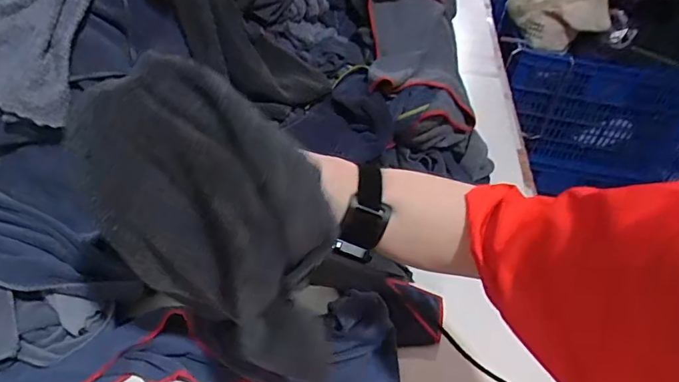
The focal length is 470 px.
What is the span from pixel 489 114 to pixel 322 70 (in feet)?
1.763

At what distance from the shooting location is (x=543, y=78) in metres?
1.336

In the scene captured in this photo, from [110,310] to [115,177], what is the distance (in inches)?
10.04

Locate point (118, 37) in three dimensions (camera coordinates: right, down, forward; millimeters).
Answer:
(-272, -189, 570)

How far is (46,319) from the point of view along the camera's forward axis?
50.0 centimetres

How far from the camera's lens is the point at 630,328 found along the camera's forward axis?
0.254 meters

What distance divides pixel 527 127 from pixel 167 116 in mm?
1329

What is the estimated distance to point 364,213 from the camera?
378 millimetres

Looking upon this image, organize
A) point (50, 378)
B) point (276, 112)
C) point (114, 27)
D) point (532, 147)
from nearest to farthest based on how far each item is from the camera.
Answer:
point (50, 378) < point (114, 27) < point (276, 112) < point (532, 147)

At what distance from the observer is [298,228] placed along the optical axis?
1.131 feet

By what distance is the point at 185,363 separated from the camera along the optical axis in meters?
0.522

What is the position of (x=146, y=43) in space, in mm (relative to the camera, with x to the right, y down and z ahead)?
(-242, -184, 583)

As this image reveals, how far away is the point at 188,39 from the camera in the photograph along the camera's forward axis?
58.1 cm

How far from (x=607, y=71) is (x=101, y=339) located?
1338 millimetres

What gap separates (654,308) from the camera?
9.40 inches

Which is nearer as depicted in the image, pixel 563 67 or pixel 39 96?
pixel 39 96

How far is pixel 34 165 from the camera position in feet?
1.891

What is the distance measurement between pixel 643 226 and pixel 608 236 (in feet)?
0.076

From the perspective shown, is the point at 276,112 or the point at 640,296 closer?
the point at 640,296

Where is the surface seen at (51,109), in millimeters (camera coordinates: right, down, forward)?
(-328, -93, 523)

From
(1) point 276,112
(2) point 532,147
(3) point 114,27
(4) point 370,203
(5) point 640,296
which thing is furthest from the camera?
(2) point 532,147

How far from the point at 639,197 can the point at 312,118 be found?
1.693 ft

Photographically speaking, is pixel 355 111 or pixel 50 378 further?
pixel 355 111
